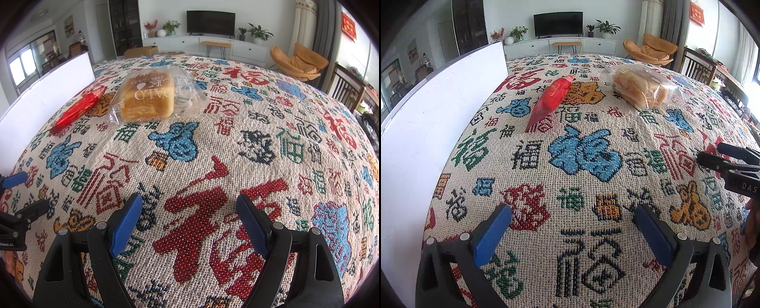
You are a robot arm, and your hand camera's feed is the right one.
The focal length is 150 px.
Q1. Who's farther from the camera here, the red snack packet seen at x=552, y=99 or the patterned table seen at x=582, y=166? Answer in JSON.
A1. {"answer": "red snack packet"}

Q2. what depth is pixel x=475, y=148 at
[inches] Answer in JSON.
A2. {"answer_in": 6.1}

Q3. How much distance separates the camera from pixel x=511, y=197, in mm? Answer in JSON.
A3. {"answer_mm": 120}

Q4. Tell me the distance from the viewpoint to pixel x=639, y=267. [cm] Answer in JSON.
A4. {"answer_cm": 8.2}

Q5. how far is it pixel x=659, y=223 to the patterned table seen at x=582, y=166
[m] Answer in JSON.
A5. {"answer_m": 0.086}

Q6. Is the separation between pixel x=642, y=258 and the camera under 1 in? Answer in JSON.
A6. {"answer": false}

